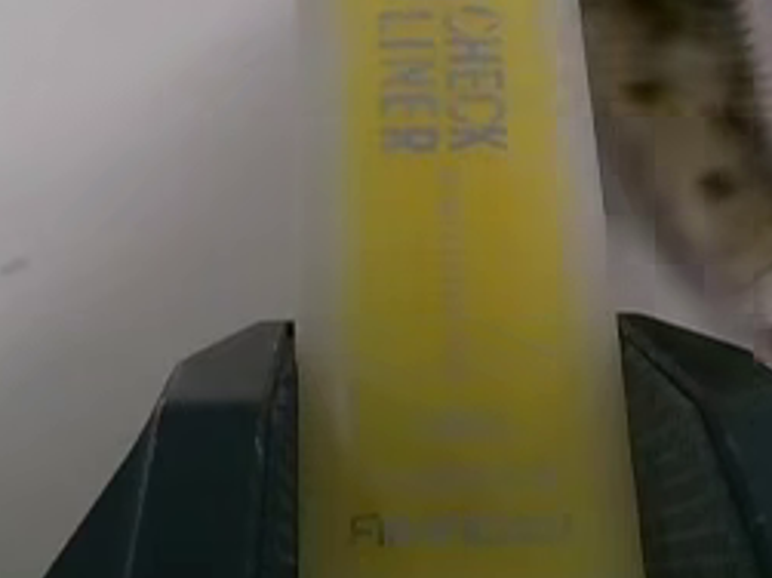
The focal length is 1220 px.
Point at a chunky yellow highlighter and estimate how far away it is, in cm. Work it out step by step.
Pixel: (465, 481)
Edges: (311, 138), (591, 131)
Size in pixels = sqrt((591 - 311)**2 + (138 - 131)**2) = 280 px
Physical size ~ 2.1 cm
Depth = focal length * physical size / size in pixels = 1220 * 2.1 / 280 = 9.2 cm
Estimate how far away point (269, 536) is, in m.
0.070
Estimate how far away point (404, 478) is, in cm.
8.4
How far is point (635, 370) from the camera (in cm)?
8.5
